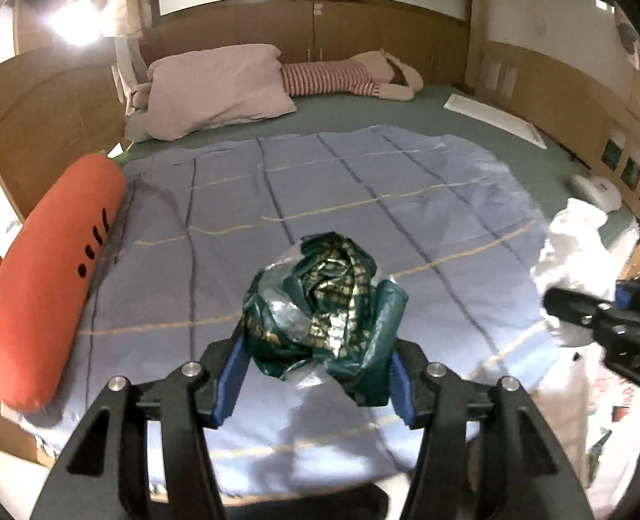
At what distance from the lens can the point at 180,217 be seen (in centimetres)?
40.3

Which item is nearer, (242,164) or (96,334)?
(96,334)

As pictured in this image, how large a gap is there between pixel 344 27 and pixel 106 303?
4.886 feet

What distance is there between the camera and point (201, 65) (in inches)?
26.23

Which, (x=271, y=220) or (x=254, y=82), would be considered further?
(x=254, y=82)

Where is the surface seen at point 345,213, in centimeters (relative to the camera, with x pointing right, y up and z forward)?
(3.9, 7.2, 40.8)

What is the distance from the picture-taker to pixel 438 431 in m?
0.049

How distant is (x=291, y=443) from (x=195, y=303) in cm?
19.8

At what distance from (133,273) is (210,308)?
15.4cm

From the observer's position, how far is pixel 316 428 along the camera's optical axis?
0.210 meters

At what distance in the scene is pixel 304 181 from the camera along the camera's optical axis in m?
0.470

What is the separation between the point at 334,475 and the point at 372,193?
41.8 centimetres

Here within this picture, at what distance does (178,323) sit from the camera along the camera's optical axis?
0.278 meters

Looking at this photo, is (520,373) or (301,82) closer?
(520,373)

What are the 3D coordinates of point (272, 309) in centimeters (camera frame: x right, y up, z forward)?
(-1.7, -1.8, 9.5)

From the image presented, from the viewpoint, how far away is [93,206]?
0.949 feet

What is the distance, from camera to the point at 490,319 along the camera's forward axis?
27.8 centimetres
